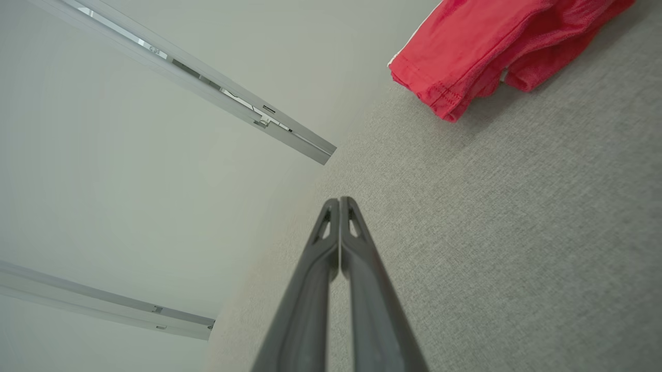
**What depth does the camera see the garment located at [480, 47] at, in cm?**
16.5 cm

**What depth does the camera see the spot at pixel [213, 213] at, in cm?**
87.5 cm

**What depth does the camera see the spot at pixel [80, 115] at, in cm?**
65.4 cm

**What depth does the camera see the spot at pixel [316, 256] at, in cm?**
7.4 cm

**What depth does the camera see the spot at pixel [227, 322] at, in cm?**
50.4 cm

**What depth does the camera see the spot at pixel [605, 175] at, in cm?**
12.8 cm

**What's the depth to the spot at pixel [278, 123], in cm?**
73.5 cm

